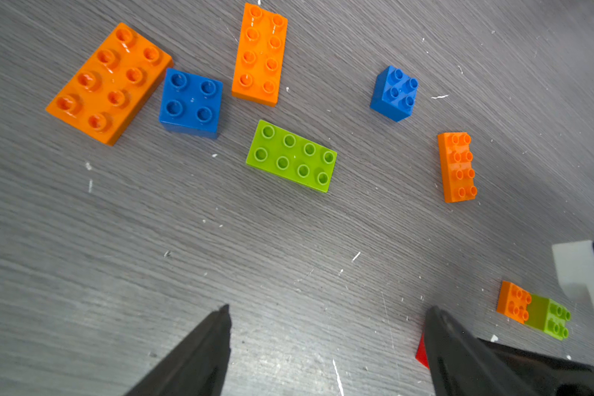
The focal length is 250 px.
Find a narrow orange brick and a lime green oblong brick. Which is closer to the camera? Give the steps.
Narrow orange brick: at (457, 167), depth ≈ 24.6 cm
Lime green oblong brick: at (291, 155), depth ≈ 18.5 cm
Compare the depths: 18.5 < 24.6
Closer: lime green oblong brick
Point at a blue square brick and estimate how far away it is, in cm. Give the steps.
Location: (191, 102)
Edges: (186, 132), (196, 75)
Size in the image = √((196 − 186)² + (132 − 75)²) = 58 px
Actual size ≈ 3.3 cm
Distance = focal length × actual size / size in the image = 250 × 3.3 / 58 = 14.2 cm
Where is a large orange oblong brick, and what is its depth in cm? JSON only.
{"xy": [108, 83], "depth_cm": 14.5}
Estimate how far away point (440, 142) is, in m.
0.248
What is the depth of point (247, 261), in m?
0.176
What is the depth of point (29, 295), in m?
0.133
